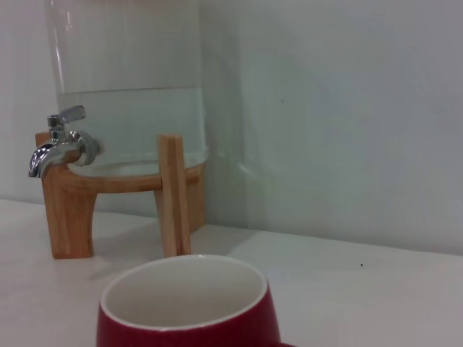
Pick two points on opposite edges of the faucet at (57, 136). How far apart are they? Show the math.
Real size: about 4.3 cm
Opposite edges: (52, 116), (64, 162)
Apparent size = sqrt((64 - 52)^2 + (162 - 116)^2) = 48 px
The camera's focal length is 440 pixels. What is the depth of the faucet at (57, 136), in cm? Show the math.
Depth = focal length * real size / apparent size = 440 * 4.3 / 48 = 39.4 cm
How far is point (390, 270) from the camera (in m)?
0.45
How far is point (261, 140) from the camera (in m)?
0.54
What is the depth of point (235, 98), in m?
0.55
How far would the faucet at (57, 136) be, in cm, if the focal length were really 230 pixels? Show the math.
Depth = focal length * real size / apparent size = 230 * 4.3 / 48 = 20.6 cm
